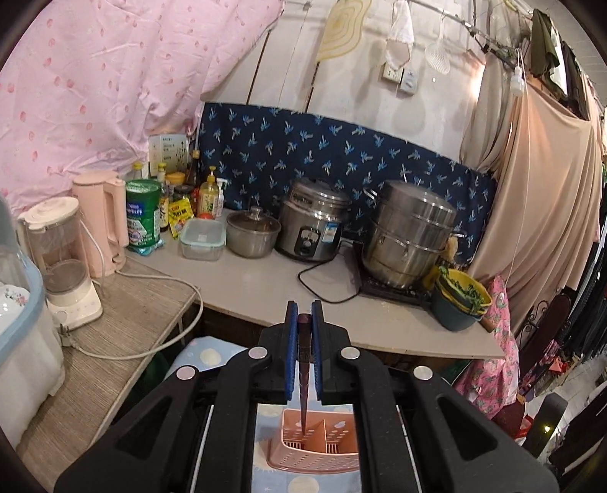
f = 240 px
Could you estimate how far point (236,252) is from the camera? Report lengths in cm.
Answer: 77.7 centimetres
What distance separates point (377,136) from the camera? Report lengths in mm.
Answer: 877 millimetres
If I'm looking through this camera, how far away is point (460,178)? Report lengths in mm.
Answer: 898 millimetres
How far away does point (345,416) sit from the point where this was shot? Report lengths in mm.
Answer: 265 millimetres
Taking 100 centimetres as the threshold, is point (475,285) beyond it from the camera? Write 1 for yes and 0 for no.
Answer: 0
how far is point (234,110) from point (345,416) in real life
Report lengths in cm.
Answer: 111.4 centimetres
